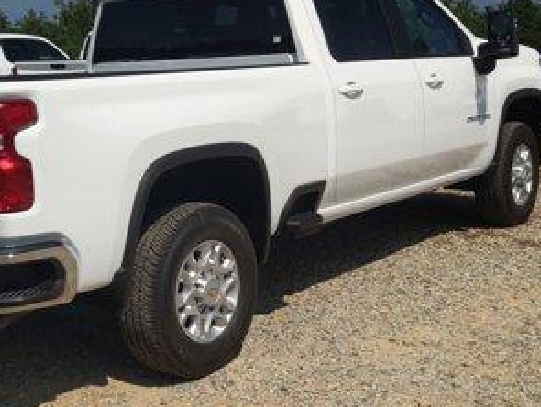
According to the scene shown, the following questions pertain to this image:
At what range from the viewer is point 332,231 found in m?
7.71

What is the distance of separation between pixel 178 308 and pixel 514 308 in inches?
90.7

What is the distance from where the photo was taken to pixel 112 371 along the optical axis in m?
4.60

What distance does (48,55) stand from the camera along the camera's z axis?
672 inches

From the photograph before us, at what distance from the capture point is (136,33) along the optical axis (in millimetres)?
5780

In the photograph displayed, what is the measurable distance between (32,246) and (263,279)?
2.91 metres

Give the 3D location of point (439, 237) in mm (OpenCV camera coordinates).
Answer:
(1334, 268, 7552)

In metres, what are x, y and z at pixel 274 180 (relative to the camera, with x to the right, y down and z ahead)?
(0.02, -0.12, 4.75)

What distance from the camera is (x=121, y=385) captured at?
440cm

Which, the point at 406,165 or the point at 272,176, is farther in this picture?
the point at 406,165

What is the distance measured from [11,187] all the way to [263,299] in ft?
8.53

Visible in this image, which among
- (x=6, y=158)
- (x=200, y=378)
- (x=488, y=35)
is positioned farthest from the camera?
(x=488, y=35)

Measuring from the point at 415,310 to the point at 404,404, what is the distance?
4.72 feet

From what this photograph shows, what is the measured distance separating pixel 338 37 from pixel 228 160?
4.38 ft

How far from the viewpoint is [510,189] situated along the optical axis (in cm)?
764

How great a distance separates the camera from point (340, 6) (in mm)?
5645

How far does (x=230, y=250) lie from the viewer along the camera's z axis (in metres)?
4.46

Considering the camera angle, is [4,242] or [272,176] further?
[272,176]

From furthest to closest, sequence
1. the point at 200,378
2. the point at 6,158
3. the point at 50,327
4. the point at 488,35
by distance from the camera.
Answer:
1. the point at 488,35
2. the point at 50,327
3. the point at 200,378
4. the point at 6,158

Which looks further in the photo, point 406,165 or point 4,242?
point 406,165

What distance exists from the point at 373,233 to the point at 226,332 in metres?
3.38

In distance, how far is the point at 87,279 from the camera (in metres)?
3.78

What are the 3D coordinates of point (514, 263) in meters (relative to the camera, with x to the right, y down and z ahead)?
(1.70, 0.42, 6.70)
